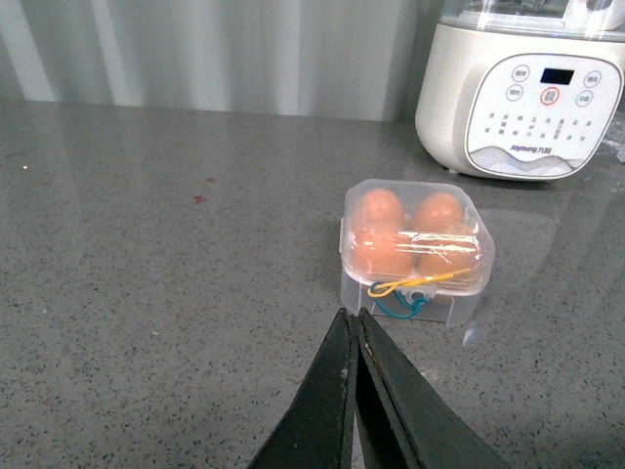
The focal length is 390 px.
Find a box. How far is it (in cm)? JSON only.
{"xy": [417, 246], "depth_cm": 24.4}
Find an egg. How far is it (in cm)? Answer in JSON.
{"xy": [381, 253], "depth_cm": 24.4}
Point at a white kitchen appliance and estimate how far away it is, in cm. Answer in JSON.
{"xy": [520, 98], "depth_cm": 39.8}
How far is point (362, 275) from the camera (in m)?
0.25
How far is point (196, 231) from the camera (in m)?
0.35
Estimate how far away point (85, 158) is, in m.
0.48
